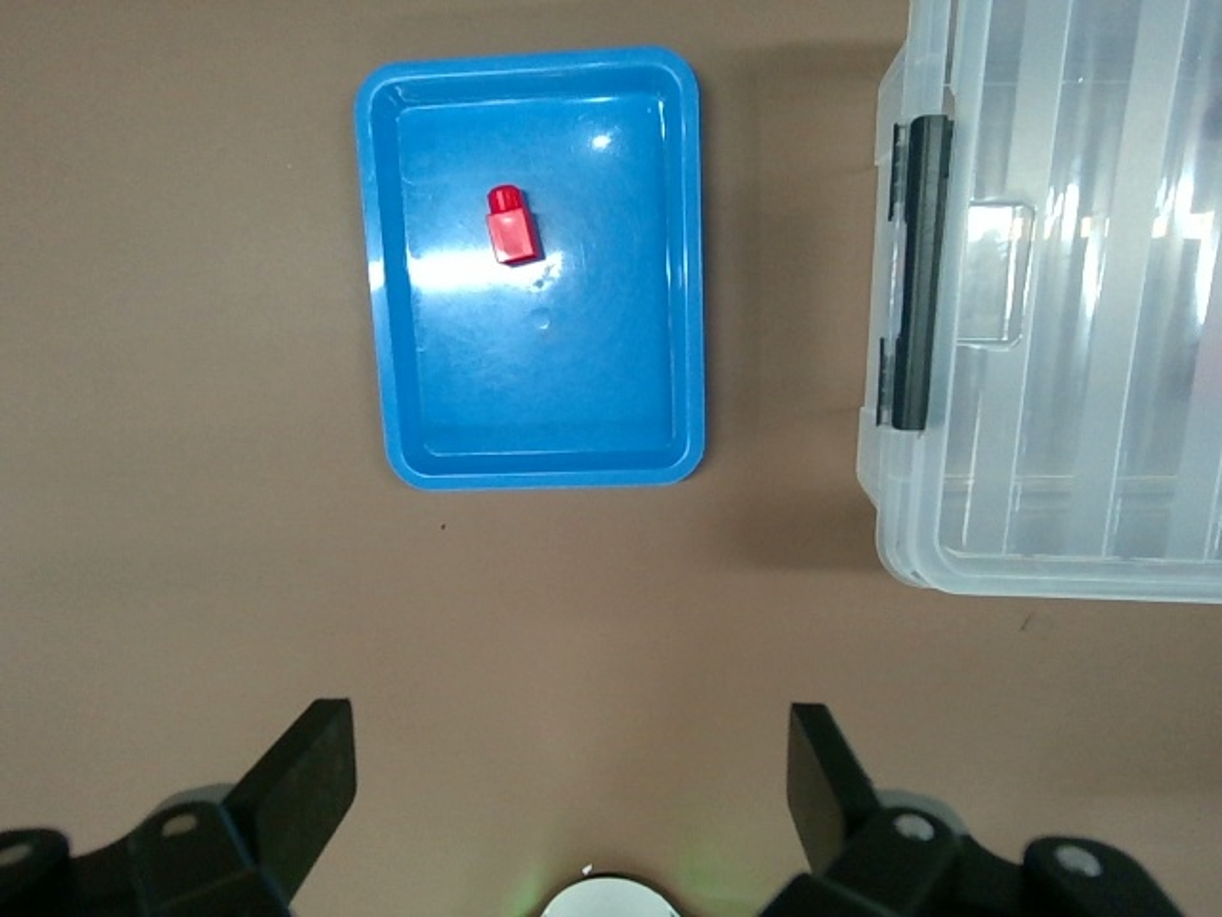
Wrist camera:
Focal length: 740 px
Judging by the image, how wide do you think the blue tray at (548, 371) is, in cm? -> 26.2 centimetres
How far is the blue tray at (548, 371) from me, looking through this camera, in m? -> 0.625 metres
